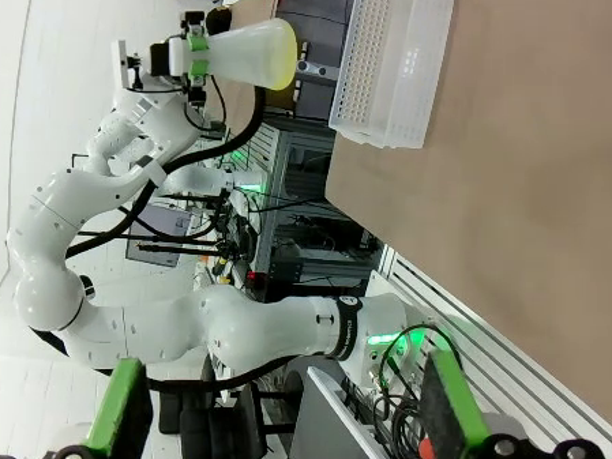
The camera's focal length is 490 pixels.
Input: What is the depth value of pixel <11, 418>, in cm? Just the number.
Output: 258.4
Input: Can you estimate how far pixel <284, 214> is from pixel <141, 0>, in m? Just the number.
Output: 3.330
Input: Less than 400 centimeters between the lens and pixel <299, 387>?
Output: Yes.
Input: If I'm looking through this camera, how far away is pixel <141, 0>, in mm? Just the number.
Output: 4143
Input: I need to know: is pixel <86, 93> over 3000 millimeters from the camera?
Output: Yes.
